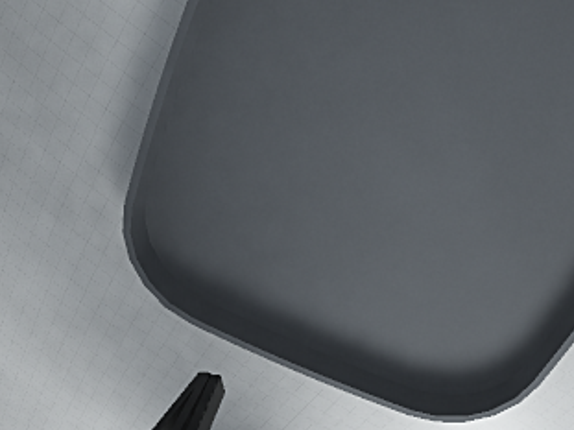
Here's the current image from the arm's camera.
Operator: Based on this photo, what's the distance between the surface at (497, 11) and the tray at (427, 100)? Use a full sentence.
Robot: The distance of the surface at (497, 11) from the tray at (427, 100) is about 3.6 cm.
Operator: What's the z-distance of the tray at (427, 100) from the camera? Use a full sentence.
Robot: From the lens, the tray at (427, 100) is about 18.7 cm away.
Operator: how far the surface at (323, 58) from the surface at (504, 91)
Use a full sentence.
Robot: From the surface at (323, 58) to the surface at (504, 91) it is 5.9 cm.
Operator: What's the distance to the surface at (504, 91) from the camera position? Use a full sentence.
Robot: The estimated depth of the surface at (504, 91) from the camera is 17.9 cm.
